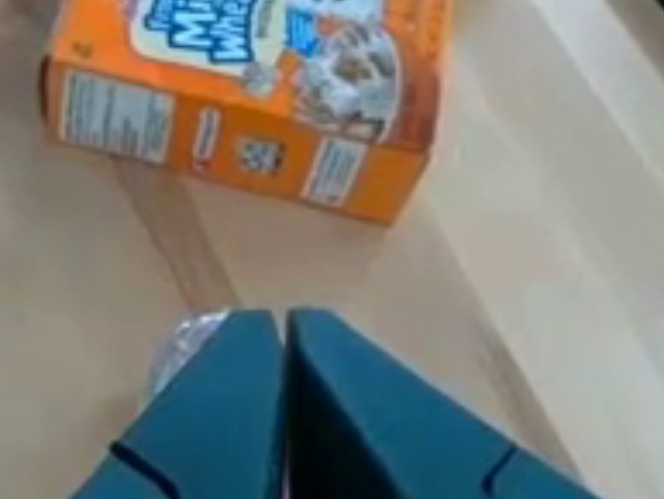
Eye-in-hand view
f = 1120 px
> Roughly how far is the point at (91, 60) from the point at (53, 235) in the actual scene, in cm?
Approximately 5.7 cm.
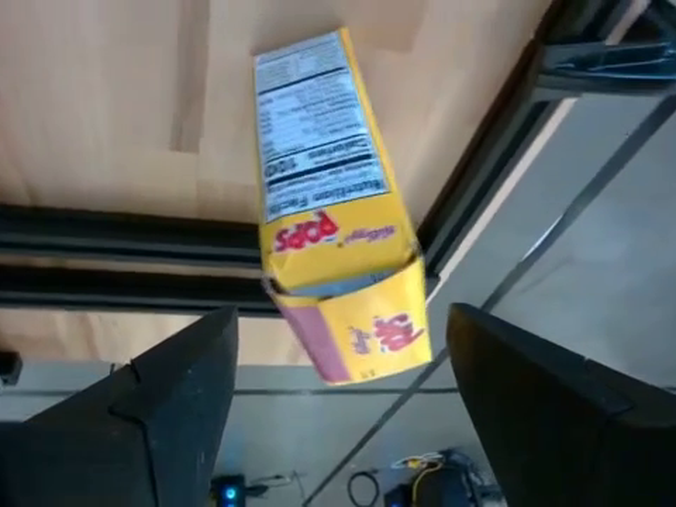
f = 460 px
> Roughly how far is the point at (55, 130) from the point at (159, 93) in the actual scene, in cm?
Approximately 5.4 cm.
